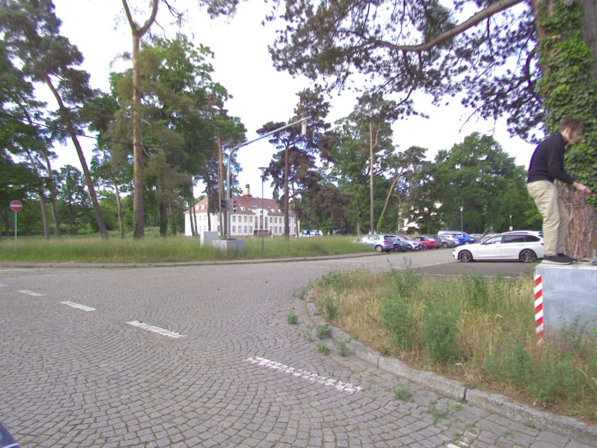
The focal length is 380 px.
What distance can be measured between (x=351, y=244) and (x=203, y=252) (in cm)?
1211

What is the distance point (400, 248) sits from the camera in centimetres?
3316

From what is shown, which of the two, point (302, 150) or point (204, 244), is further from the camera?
point (302, 150)

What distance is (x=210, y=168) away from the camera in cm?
6232

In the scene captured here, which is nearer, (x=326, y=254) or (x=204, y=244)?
(x=204, y=244)

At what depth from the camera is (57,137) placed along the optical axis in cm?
2918

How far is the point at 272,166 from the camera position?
38754 millimetres

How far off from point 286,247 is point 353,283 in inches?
612

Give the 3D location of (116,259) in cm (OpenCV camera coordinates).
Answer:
(-976, 182, 2009)

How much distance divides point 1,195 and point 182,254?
13.5m

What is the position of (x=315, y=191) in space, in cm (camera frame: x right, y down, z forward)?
(164, -293, 3580)

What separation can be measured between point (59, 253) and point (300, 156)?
887 inches

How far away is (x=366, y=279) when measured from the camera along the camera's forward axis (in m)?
9.39

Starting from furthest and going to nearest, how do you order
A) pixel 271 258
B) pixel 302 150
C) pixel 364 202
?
pixel 364 202 > pixel 302 150 > pixel 271 258

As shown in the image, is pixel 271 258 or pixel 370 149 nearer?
pixel 271 258

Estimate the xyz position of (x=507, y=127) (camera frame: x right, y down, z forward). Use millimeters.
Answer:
(7316, -3286, 13668)

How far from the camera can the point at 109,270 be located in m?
17.4

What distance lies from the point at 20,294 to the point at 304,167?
1094 inches

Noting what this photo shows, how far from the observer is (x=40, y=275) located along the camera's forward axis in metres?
14.7

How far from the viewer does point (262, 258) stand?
22.6 metres

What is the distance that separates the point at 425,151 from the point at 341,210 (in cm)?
4997

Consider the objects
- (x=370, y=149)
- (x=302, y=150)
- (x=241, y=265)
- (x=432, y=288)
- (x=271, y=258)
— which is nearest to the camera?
(x=432, y=288)

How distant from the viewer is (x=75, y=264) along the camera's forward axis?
19.3 meters
